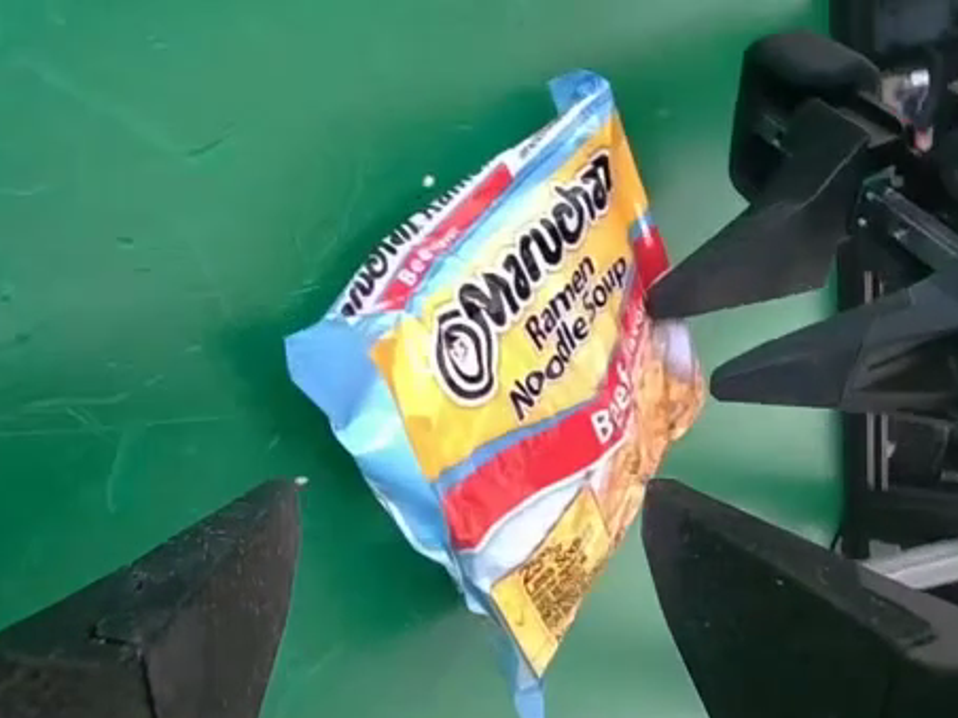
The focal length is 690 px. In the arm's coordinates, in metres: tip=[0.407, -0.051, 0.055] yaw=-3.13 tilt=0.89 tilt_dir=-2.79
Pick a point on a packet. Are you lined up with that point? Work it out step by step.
Packet: at (497, 380)
Where the gripper would land if lowered straight down: (271, 464)
Error right in the picture ≈ 0.041 m
Error up in the picture ≈ 0.018 m
Picture right, in the arm's axes = (cos(yaw), sin(yaw)) = (cos(-3.13), sin(-3.13)) = (-1.000, -0.012)
Picture up, in the arm's axes = (-sin(yaw), cos(yaw)) = (0.012, -1.000)
Move = error right × picture right + error up × picture up = 0.041 × (-1.000, -0.012) + 0.018 × (0.012, -1.000) = (-0.041, -0.018) m
Target = tip + move = (0.407, -0.051) + (-0.041, -0.018) = (0.366, -0.069) m
Distance to move = √((-0.041)² + (-0.018)²) = 0.045 m
Lined up (within 0.02 m)? 0.045 ≥ 0.02, so no
